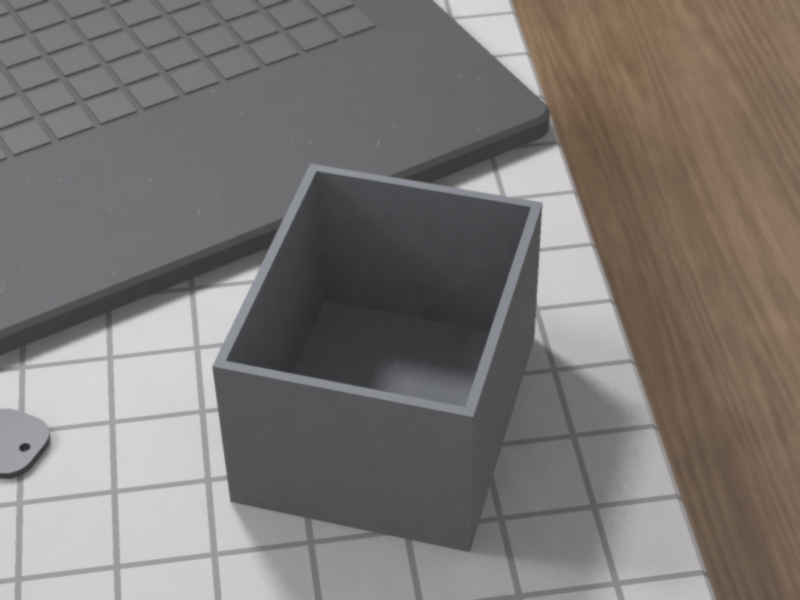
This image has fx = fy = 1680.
The distance from the camera to the bin at (385, 326) is 0.616 m.
Between the bin at (385, 326) and pixel (554, 583), the distance is 0.126 m.
Pixel (77, 55) and pixel (754, 208) sit about 1.037 m from each other.
The picture puts pixel (754, 208) at a depth of 1.638 m.
The depth of pixel (554, 583) is 0.536 m.
Measured from the camera, the closer of pixel (179, 53) and pixel (307, 237) is pixel (307, 237).
Looking through the camera, pixel (359, 519) is about 0.549 m away.
The range from the camera to pixel (77, 55) is 0.721 m.
